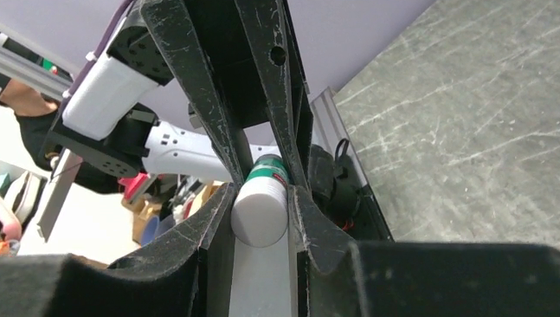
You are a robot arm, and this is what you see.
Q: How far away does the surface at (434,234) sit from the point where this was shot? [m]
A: About 0.486 meters from the camera.
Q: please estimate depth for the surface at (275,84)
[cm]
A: About 18.3 centimeters from the camera.
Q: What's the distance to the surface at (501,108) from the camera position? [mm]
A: It's about 487 millimeters away.
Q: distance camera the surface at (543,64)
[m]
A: Looks like 0.469 meters.
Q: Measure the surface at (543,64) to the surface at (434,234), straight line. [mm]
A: About 256 millimeters apart.
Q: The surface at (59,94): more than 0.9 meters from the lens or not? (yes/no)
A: no
